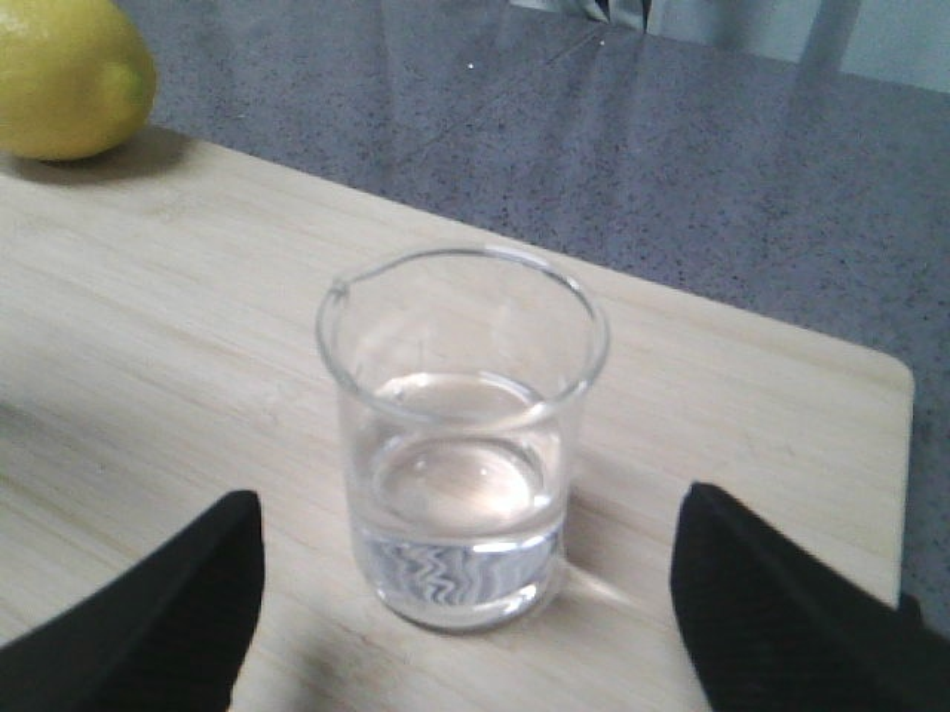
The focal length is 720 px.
lateral correction for the lemon at (77, 67): left
TCP approach offset of the lemon at (77, 67): 166 mm
